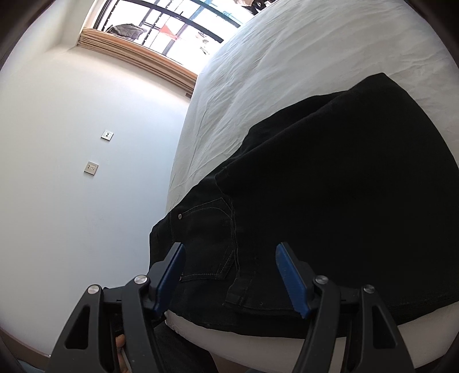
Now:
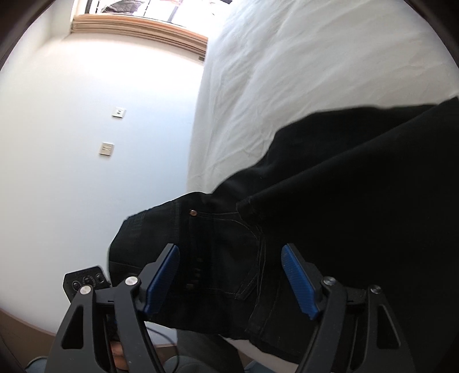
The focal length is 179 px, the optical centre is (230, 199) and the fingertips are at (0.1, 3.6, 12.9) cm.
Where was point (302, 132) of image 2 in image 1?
[269, 124]
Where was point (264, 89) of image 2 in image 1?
[242, 108]
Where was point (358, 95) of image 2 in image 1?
[310, 95]
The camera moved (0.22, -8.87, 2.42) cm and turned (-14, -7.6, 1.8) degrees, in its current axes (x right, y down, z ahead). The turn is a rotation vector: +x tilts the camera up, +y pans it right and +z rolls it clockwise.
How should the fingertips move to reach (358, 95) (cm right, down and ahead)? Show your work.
Match in image 1: (310, 95)
Lens distortion: large, but it mostly cancels out here
Corrected for the turn = (310, 95) rotated by (14, 7.6, -1.8) degrees = (357, 8)
Disparity in y = 8 - 95 = -87 px
Pixels from centre = 8 - 199 = -191 px
Depth = (focal length * move down - pixels from centre * move ahead) / disparity = (179 * (-8.87) - (-191) * 2.42) / (-87) = (-1587.73 - (-462.22)) / (-87) = -1125.51 / (-87) = 12.9 cm
Right of the camera ≈ 13.7 cm
Down from the camera ≈ -11.0 cm
From the fingertips = (right, down, depth) - fingertips = (13.7, -11.0, 12.9) - (0.1, 3.6, 12.9) = (13.6, -14.6, 0.0) cm
Between the fingers? no
